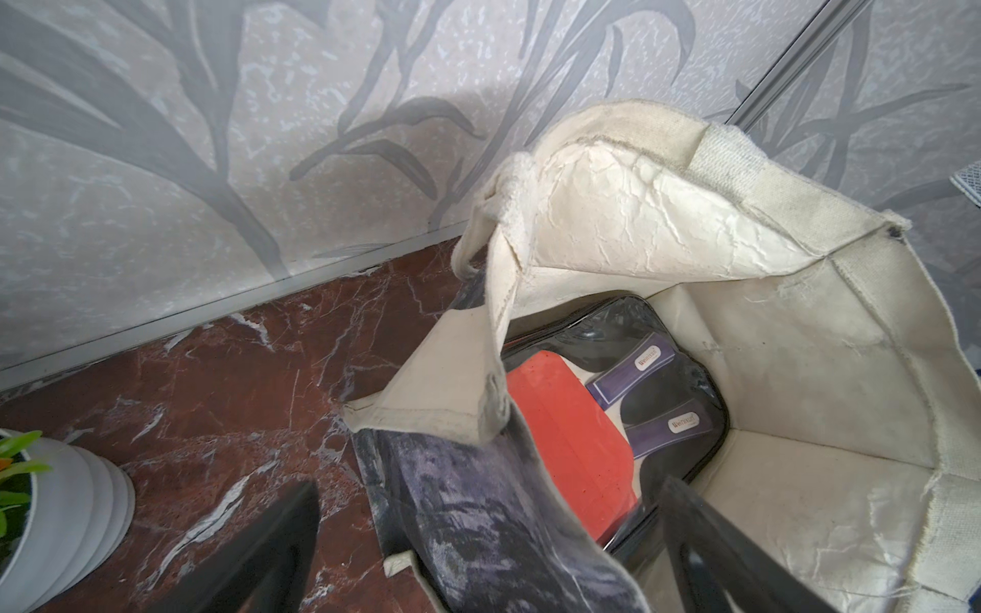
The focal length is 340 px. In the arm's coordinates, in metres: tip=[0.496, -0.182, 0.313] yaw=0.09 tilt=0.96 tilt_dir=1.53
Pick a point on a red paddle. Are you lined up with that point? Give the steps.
Red paddle: pixel (568, 441)
Going straight down, the gripper lands at: (439, 497)
Gap right in the image ~ 0.101 m
Gap up in the image ~ 0.039 m
Image right, in the arm's axes = (cos(yaw), sin(yaw)) = (cos(0.09), sin(0.09)) = (0.996, 0.090)
Image up, in the arm's axes = (-sin(yaw), cos(yaw)) = (-0.090, 0.996)
Move = gap right * image right + gap up * image up = 0.101 * (0.996, 0.090) + 0.039 * (-0.090, 0.996) = (0.097, 0.048) m
New position = tip + move = (0.496, -0.182) + (0.097, 0.048) = (0.593, -0.134) m
Length of the move = sqrt(0.097**2 + 0.048**2) = 0.108 m
Lined up (within 0.02 m)? 0.108 >= 0.02, so no
